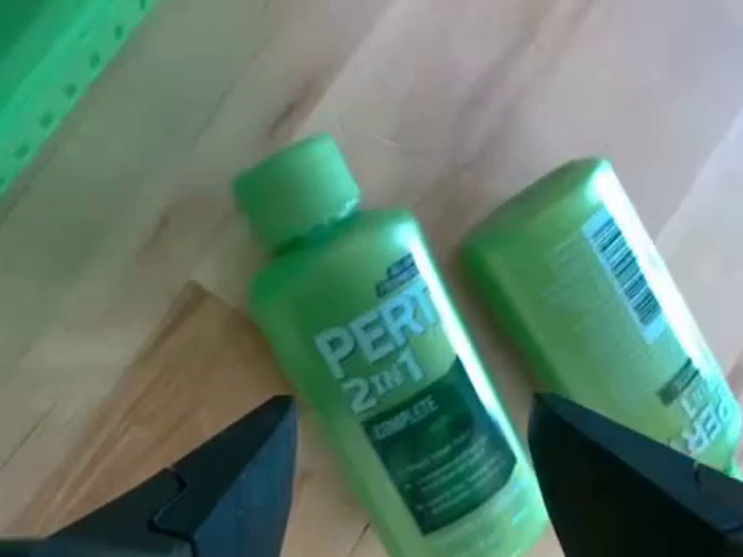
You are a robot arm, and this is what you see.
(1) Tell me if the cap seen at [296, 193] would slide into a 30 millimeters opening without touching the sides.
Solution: yes
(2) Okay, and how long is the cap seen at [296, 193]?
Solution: 22 millimeters
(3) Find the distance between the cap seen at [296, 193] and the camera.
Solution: 108 millimeters
